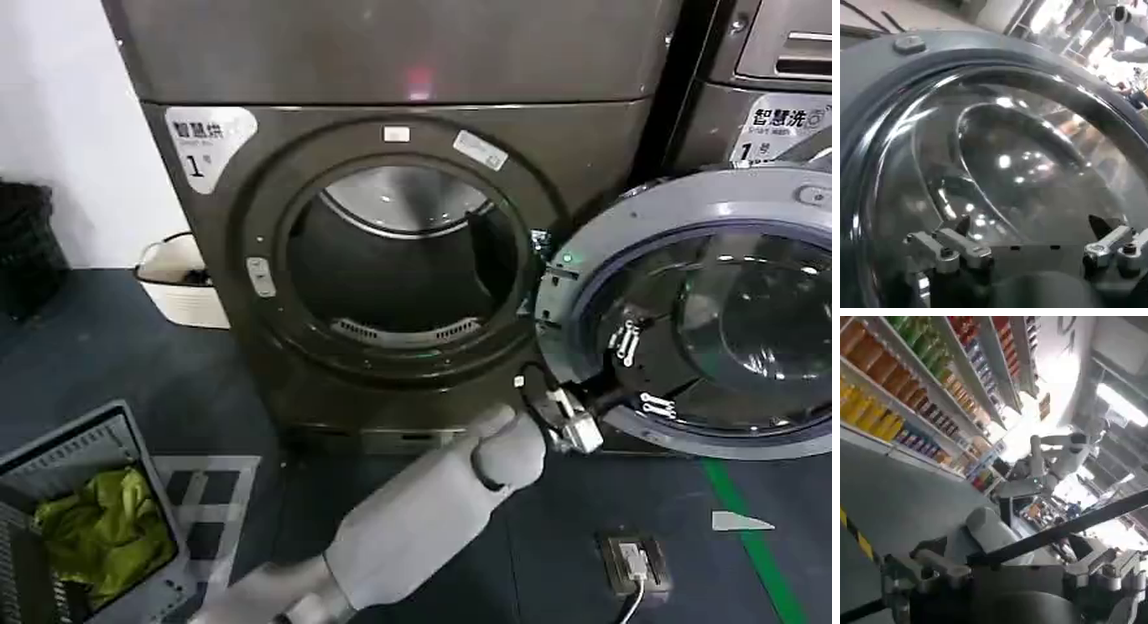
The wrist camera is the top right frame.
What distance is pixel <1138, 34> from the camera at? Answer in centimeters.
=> Approximately 250.3cm.
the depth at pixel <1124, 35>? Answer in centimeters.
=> 252.2cm from the camera.
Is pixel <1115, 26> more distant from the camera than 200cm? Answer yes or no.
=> yes
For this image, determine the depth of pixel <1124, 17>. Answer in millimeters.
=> Roughly 2419mm.
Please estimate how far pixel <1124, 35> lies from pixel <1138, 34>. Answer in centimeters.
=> I get 12.5cm.
